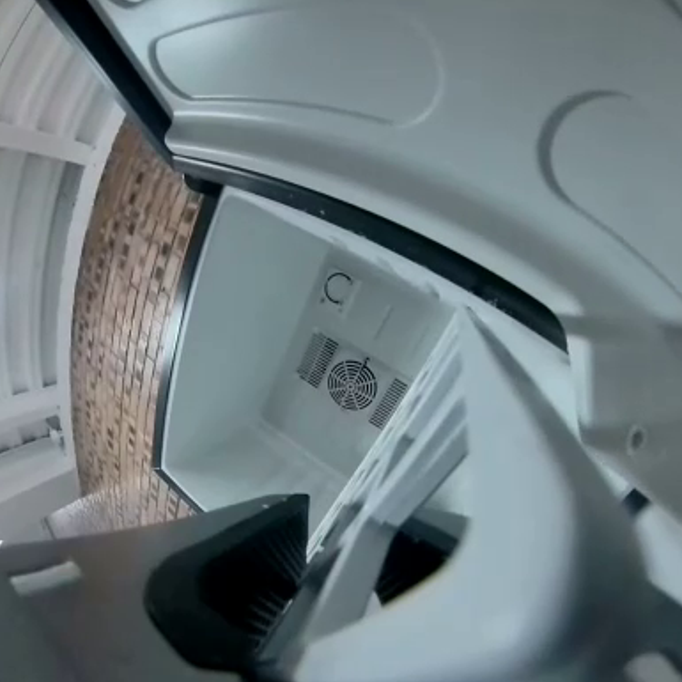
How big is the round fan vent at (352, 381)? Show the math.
Actual span: about 8.1 cm
Opposite edges: (352, 360), (352, 410)
Span in pixels = 410 - 360 = 50 px
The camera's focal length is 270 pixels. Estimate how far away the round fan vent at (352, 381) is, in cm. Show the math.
Depth = focal length * actual span / span in pixels = 270 * 8.1 / 50 = 43.7 cm
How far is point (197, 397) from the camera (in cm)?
31.6
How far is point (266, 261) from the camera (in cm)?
28.4
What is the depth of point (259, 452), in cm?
44.0
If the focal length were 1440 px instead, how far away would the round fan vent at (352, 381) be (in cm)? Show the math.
Depth = focal length * actual span / span in pixels = 1440 * 8.1 / 50 = 233.3 cm
